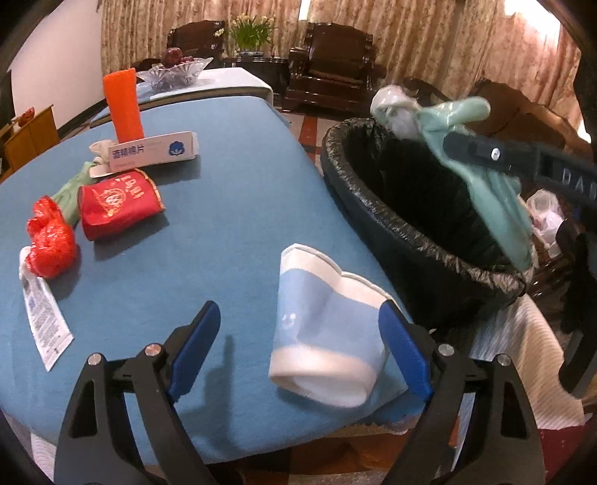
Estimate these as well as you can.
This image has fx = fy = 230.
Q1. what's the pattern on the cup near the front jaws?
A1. light blue and white bands

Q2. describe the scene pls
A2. A gripper is near a cup on a blue-covered table with scattered packaging, while another arm is over a black-lined bin and dark chairs and curtains are behind.

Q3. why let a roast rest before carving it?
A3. Resting lets the juices settle so the meat stays moist when cut.

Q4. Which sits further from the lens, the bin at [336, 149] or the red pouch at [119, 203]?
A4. The bin lies farther out.

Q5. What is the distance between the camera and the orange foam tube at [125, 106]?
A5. Estimated at 7.5 in.

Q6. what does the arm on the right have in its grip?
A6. a limp pale green glove-like item

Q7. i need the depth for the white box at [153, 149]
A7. Estimated at 7.2 in.

